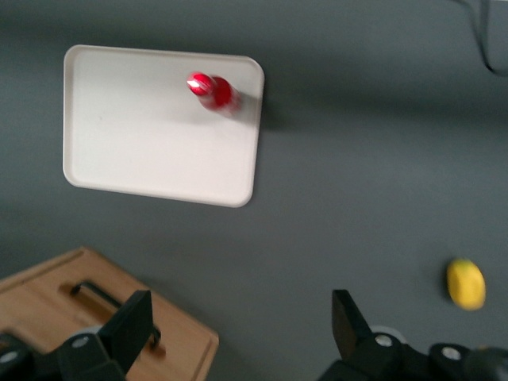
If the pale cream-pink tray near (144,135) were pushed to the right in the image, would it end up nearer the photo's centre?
yes
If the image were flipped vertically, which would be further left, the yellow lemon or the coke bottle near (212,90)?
the coke bottle
